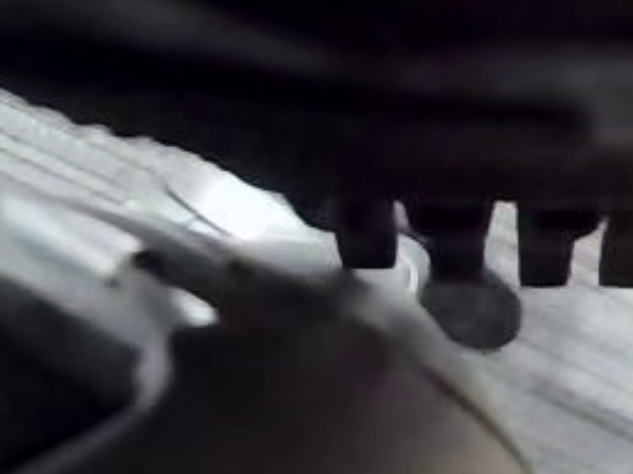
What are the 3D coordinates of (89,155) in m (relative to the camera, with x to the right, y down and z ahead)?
(-0.160, -0.056, 0.616)

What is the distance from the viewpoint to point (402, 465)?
95 millimetres

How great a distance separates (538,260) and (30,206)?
10.1cm

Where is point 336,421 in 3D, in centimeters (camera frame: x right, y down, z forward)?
(0.2, 2.5, 10.1)

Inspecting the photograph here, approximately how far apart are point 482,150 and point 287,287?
10.0cm

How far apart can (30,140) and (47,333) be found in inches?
22.05

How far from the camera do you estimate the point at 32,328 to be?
93 millimetres

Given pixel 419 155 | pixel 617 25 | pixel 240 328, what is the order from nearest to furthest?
pixel 617 25, pixel 419 155, pixel 240 328

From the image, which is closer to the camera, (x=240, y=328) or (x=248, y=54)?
(x=248, y=54)

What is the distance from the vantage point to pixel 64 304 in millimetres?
103

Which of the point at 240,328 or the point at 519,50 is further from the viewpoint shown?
the point at 240,328

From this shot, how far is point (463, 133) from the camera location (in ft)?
0.207

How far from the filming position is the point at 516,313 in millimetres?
573

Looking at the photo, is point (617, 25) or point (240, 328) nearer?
point (617, 25)

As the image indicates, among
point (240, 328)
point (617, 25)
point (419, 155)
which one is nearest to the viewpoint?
point (617, 25)

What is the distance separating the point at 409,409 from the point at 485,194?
0.048m

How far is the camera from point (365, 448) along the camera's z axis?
96 mm

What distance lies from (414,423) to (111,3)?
0.243ft

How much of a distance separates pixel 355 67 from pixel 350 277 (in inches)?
5.77

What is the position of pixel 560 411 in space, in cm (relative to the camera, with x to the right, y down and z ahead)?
(20.1, 14.7, 58.3)

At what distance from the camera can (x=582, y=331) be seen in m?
0.581

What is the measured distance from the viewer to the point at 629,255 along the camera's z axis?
119mm

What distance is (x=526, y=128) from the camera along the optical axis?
0.060 meters
